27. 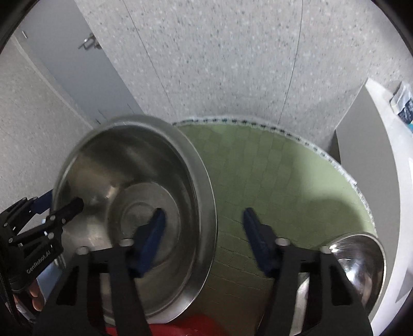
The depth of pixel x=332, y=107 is 21 in.
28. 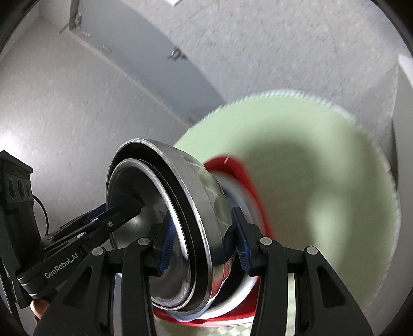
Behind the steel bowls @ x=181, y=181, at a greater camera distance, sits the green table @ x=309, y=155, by 5 in.
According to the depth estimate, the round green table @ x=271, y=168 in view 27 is 7 in from the camera.
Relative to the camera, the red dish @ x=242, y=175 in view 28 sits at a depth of 7 in.
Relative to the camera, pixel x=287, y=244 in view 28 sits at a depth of 7 in.
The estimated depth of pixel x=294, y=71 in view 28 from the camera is 23 in.
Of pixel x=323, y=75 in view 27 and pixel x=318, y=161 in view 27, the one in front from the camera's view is pixel x=318, y=161 in view 27.
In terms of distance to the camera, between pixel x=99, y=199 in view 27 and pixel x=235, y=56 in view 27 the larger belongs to pixel x=235, y=56 in view 27.
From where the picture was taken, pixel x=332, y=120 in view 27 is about 24 in away.
